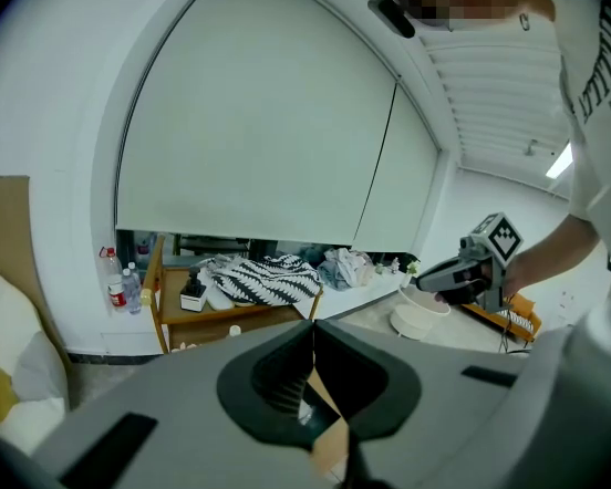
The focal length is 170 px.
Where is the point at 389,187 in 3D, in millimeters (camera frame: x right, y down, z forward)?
(915, -628, 1655)

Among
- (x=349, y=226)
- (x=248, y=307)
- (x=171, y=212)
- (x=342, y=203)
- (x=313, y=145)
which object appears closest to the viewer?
(x=248, y=307)

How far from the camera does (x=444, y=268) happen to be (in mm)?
268

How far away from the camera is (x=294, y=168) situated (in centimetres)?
100.9

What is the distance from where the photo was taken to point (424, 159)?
1.960 m

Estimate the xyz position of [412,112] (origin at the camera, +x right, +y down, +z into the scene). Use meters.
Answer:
(1.262, -1.589, 1.452)

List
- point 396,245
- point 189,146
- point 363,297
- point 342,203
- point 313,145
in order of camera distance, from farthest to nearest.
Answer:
point 396,245
point 363,297
point 342,203
point 313,145
point 189,146

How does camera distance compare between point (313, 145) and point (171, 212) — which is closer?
point (171, 212)

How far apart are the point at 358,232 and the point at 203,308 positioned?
1456 millimetres

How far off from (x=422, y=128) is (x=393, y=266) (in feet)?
6.642

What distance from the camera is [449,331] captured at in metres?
1.741

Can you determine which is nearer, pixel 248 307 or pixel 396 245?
pixel 248 307

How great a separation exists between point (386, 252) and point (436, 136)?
205.7 cm

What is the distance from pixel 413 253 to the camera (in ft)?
8.766

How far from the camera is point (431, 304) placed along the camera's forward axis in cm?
159.3

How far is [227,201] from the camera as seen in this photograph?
867mm

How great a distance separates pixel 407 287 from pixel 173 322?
7.023ft

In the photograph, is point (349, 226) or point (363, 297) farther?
point (363, 297)

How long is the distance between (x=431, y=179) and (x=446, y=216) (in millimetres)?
1132

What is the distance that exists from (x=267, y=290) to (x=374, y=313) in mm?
1791

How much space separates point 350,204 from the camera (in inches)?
55.30

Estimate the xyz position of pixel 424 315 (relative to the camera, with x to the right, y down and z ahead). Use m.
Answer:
(1.234, 0.762, 1.446)

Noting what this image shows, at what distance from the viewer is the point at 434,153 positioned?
211.7cm
